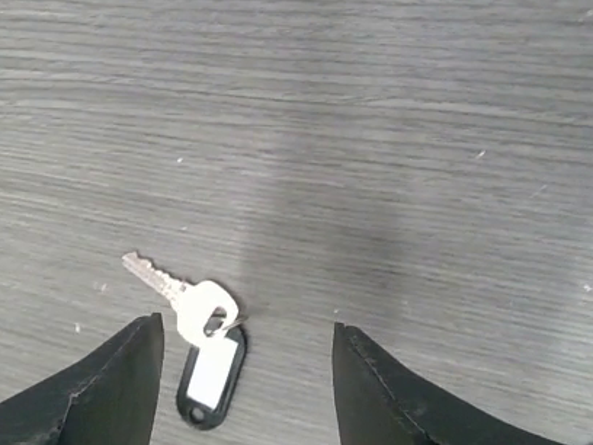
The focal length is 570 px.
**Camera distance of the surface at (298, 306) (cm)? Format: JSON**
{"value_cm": 20.7}

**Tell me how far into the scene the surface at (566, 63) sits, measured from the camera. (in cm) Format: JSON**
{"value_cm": 18.0}

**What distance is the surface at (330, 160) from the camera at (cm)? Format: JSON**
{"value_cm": 20.0}

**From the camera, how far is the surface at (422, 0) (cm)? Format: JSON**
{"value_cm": 19.0}

